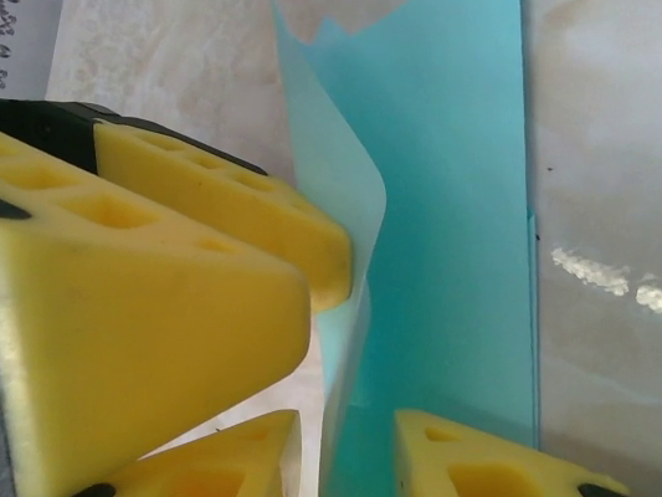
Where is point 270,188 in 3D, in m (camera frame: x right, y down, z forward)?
(-0.014, -0.014, 0.111)

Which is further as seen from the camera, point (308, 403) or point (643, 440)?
point (308, 403)

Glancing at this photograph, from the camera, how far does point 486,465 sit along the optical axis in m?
0.069

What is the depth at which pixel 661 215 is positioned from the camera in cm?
7.2

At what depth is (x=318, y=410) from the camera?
127 mm

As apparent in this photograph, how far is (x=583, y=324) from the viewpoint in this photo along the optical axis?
3.12 inches

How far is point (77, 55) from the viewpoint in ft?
1.329

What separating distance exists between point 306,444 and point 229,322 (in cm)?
7.4

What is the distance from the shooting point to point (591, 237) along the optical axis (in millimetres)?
80

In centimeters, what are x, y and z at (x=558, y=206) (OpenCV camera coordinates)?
(4.0, -0.7, 8.5)

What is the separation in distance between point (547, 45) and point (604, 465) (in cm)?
7.4

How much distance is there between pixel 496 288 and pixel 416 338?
0.022 m

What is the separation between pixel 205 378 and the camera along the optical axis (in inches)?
2.63

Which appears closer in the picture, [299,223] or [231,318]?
[231,318]

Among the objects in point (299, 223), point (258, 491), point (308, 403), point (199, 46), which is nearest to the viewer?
point (258, 491)

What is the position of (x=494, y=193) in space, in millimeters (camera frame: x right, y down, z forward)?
(32, -11, 94)

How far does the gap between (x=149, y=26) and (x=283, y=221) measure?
0.227 metres

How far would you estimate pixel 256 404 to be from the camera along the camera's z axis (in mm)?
148

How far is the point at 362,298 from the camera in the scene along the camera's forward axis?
0.109m

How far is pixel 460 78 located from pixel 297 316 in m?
0.063

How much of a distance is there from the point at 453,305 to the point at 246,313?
0.154ft

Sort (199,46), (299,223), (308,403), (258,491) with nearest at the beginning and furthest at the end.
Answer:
(258,491)
(299,223)
(308,403)
(199,46)

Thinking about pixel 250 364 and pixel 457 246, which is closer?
pixel 250 364
